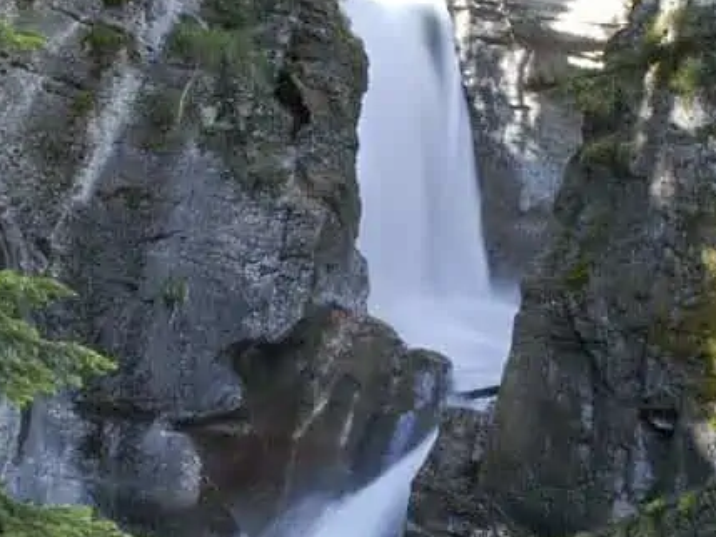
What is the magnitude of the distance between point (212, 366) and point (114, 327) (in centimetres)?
136

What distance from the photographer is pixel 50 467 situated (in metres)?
14.9

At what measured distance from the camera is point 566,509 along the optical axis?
41.7ft

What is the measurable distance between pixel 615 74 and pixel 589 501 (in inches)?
313

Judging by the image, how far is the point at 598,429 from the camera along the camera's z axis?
41.8ft

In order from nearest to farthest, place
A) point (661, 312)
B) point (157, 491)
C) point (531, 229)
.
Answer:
point (661, 312) → point (157, 491) → point (531, 229)

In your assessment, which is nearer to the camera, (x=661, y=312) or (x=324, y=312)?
(x=661, y=312)

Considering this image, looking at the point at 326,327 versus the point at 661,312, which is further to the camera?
the point at 326,327

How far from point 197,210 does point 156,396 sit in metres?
2.58

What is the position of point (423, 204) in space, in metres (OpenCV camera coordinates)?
(1.29, -1.27, 23.64)

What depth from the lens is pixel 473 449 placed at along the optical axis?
47.1 ft

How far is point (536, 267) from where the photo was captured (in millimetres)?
13891

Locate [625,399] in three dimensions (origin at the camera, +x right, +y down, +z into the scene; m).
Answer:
(2.80, 1.37, 12.50)

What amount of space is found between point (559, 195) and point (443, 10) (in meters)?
11.9

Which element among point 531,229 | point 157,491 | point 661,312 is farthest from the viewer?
point 531,229

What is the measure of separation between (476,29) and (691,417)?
1413cm

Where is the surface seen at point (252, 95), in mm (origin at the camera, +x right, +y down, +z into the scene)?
(-1475, -2433, 16898)

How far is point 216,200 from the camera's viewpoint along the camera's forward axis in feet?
53.2

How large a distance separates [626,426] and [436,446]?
2.92 meters

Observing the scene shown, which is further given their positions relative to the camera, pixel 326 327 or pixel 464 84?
pixel 464 84

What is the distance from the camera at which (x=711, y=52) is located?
568 centimetres

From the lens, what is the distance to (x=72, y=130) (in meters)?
16.1

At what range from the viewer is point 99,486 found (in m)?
15.0
